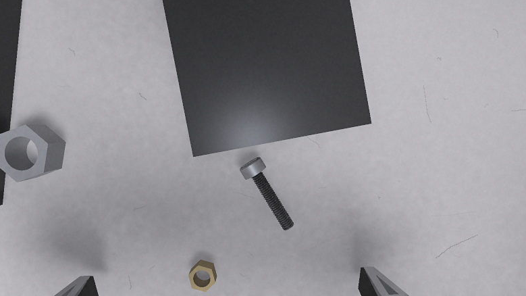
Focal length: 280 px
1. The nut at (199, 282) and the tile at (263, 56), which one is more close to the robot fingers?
The nut.
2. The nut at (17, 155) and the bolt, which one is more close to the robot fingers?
The bolt.
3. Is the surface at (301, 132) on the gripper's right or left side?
Right.
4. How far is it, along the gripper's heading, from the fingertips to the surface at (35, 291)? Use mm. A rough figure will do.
8 mm.
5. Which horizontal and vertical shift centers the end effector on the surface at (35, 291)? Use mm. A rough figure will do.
Left by 82 mm; down by 13 mm.
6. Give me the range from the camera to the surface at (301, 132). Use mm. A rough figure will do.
110 mm.
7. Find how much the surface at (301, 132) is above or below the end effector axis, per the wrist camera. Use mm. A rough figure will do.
Up by 53 mm.
